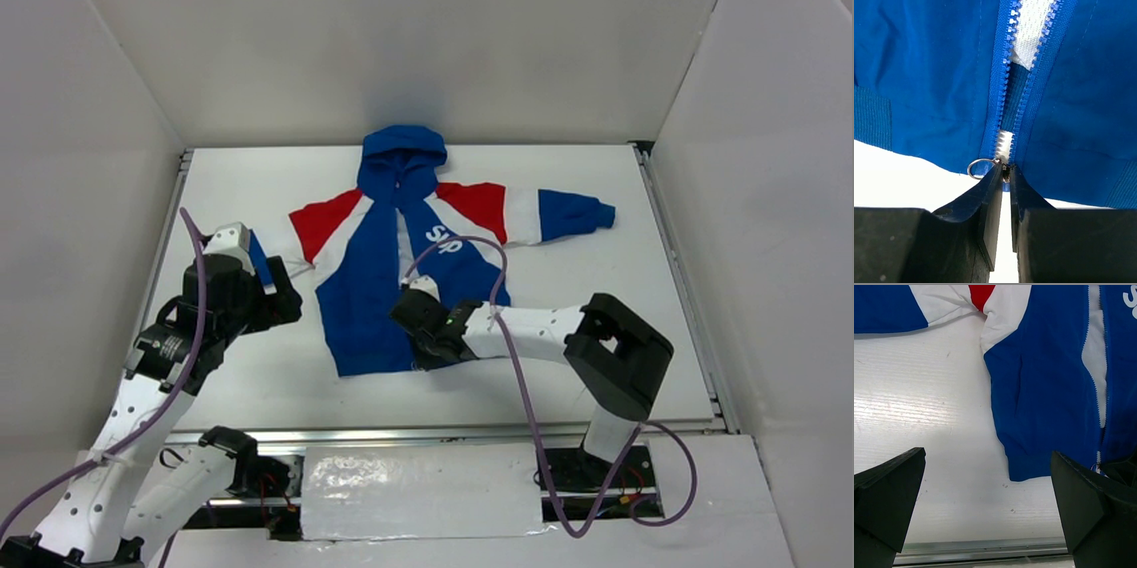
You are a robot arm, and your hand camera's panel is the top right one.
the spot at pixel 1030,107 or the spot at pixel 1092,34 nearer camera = spot at pixel 1092,34
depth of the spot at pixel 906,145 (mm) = 157
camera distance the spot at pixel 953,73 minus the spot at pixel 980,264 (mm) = 36
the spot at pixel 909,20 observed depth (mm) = 110
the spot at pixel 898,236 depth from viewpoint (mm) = 34
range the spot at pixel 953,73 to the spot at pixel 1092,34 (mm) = 69
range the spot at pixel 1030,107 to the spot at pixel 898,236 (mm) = 102
